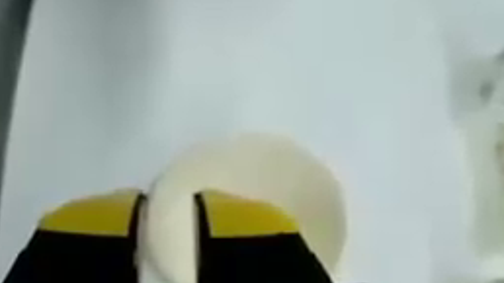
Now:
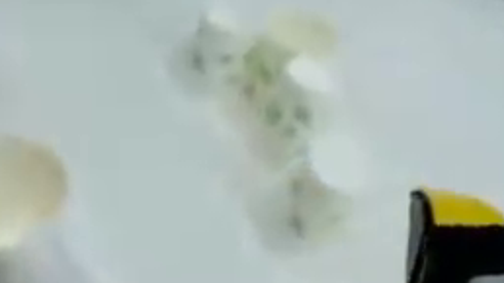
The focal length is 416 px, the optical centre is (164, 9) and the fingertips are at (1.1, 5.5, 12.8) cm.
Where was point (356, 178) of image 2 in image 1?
out of view
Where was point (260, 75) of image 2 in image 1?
out of view
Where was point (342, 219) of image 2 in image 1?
out of view
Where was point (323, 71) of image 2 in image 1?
out of view
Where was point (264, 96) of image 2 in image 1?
out of view
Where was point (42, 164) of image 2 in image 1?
[318, 192]
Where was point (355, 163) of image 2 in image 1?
out of view
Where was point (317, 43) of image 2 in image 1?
out of view
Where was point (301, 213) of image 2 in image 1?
out of view
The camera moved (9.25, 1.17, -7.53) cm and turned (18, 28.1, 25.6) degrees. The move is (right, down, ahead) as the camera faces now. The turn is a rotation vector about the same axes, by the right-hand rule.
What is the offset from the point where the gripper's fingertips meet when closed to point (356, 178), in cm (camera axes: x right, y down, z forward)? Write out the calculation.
Match in image 1: out of view, so can't triangulate
Depth by eye ~ 22.2 cm
Right of the camera ~ 11.9 cm
Down from the camera ~ 10.5 cm
From the fingertips = (right, down, depth) - fingertips = (11.9, 10.5, 22.2) - (1.1, 5.5, 12.8) = (10.8, 5.0, 9.4) cm
Is that point where the fingertips would close? no
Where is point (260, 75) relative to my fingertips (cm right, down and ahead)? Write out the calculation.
Match in image 1: out of view, so can't triangulate
Depth by eye ~ 35.9 cm
Right of the camera ~ 8.6 cm
Down from the camera ~ 5.8 cm
From the fingertips = (right, down, depth) - fingertips = (8.6, 5.8, 35.9) - (1.1, 5.5, 12.8) = (7.5, 0.3, 23.1) cm
Is that point where the fingertips would close? no
